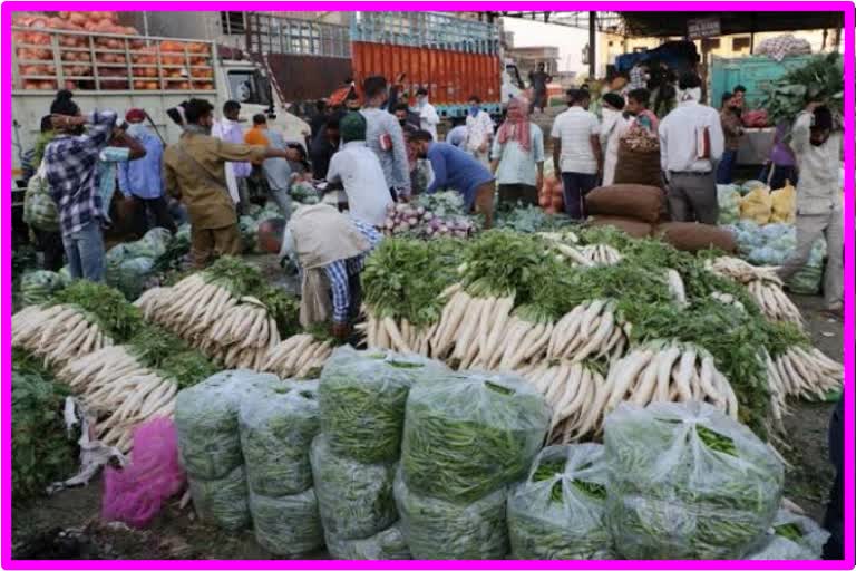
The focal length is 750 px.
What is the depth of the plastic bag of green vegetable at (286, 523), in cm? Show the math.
Endpoints: (252, 523), (321, 523)
Physical span ≈ 29.6 cm
Apparent span = 321 - 252 = 69 px
Depth = focal length · physical span / apparent span = 750 · 29.6 / 69 = 321.7 cm
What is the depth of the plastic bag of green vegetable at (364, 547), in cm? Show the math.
Endpoints: (325, 544), (405, 540)
Physical span ≈ 32.0 cm
Apparent span = √((405 - 325)² + (544 - 540)²) = 80 px
Depth = focal length · physical span / apparent span = 750 · 32.0 / 80 = 300.0 cm
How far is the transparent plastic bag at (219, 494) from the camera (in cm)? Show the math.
Endpoints: (237, 466), (237, 529)
Physical span ≈ 28.6 cm
Apparent span = 529 - 466 = 63 px
Depth = focal length · physical span / apparent span = 750 · 28.6 / 63 = 340.5 cm
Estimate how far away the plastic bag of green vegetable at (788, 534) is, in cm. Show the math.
Endpoints: (748, 556), (820, 556)
Physical span ≈ 24.3 cm
Apparent span = 820 - 748 = 72 px
Depth = focal length · physical span / apparent span = 750 · 24.3 / 72 = 253.1 cm
